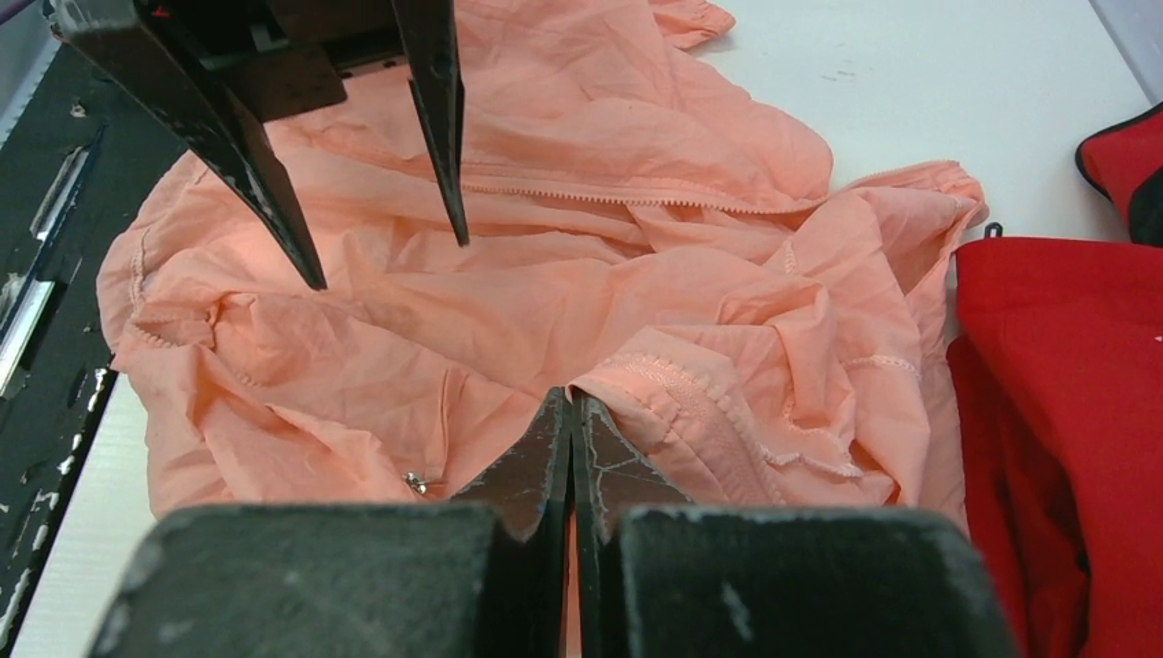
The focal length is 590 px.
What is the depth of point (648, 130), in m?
0.33
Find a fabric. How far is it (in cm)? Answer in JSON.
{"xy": [1055, 359], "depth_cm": 25.6}
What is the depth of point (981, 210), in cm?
36.2
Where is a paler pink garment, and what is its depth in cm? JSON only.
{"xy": [668, 280], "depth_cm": 28.4}
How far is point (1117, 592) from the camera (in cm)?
18.9
